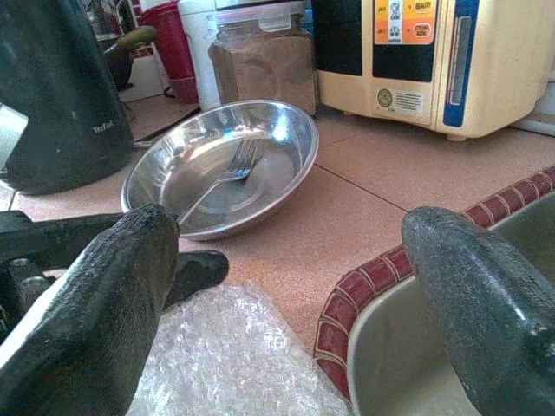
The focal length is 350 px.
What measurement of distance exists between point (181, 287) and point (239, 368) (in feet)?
0.177

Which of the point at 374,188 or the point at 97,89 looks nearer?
the point at 374,188

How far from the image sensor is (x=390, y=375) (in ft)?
0.757

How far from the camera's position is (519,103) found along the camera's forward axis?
0.311 m

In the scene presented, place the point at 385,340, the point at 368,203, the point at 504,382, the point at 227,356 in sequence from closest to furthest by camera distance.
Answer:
the point at 504,382 < the point at 227,356 < the point at 385,340 < the point at 368,203

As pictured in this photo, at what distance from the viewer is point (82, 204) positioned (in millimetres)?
348

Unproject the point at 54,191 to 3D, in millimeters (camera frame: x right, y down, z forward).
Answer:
(-244, -12, 376)

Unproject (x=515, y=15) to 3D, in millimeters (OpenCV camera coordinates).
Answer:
(187, -146, 267)

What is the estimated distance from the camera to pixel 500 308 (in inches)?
2.37

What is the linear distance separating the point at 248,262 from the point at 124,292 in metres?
0.168

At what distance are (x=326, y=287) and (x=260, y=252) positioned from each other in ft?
0.185

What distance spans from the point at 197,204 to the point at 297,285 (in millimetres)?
125

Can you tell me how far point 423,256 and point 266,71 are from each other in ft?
1.188

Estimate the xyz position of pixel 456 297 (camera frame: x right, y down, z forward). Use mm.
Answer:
(38, 20, 73)

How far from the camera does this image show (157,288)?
0.270 feet

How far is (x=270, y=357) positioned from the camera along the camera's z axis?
0.400ft

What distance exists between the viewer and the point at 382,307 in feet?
0.672

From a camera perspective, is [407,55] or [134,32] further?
[134,32]

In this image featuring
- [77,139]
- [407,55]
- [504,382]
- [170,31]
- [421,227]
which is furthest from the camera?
[170,31]

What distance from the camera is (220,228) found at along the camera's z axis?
22.9 centimetres

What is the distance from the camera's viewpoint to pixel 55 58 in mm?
333

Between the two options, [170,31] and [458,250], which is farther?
[170,31]
